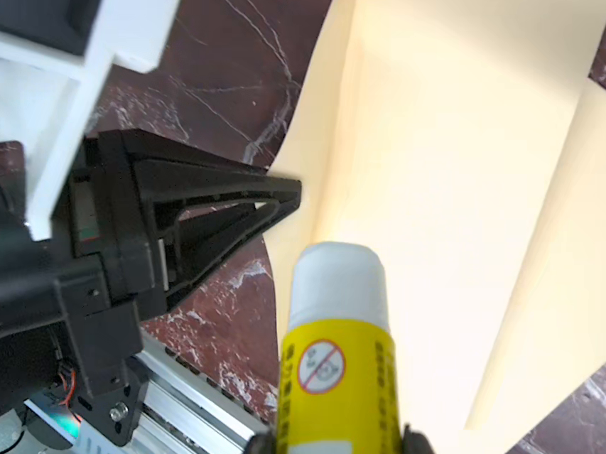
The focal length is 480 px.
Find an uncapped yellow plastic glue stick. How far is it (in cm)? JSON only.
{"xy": [337, 349], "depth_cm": 9.5}
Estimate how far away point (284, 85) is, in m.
0.272
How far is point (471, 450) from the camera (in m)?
0.266
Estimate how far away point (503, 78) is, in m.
0.226
